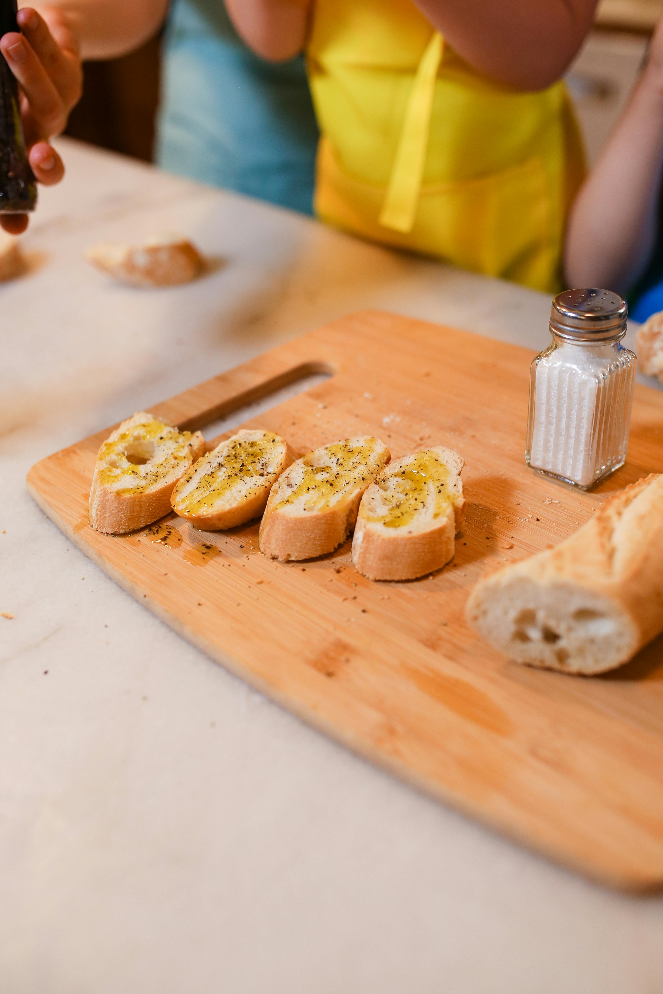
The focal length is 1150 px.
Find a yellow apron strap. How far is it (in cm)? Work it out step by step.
Location: (414, 144)
Edge pixels: (394, 230), (435, 33)
Apparent span = √((435 - 394)² + (230 - 33)²) = 201 px
True span ≈ 15.5 cm
Distance from the camera = focal length × true span / apparent span = 1150 × 15.5 / 201 = 88.7 cm
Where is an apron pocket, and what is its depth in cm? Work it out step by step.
Location: (458, 219)
Edge pixels: (315, 193), (560, 239)
Apparent span = √((560 - 315)² + (239 - 193)²) = 249 px
True span ≈ 20.2 cm
Distance from the camera = focal length × true span / apparent span = 1150 × 20.2 / 249 = 93.3 cm
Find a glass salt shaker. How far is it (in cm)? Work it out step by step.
Location: (582, 391)
Edge pixels: (573, 484), (592, 289)
Apparent span = √((592 - 573)² + (484 - 289)²) = 196 px
True span ≈ 10.7 cm
Distance from the camera = focal length × true span / apparent span = 1150 × 10.7 / 196 = 62.8 cm
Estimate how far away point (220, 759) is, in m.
0.531
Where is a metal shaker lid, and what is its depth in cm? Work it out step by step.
Location: (589, 316)
Edge pixels: (551, 315), (626, 316)
Apparent span = √((626 - 551)² + (316 - 315)²) = 75 px
True span ≈ 4.0 cm
Distance from the camera = focal length × true span / apparent span = 1150 × 4.0 / 75 = 61.3 cm
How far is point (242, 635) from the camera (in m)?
0.570
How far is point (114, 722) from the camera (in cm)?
54.7
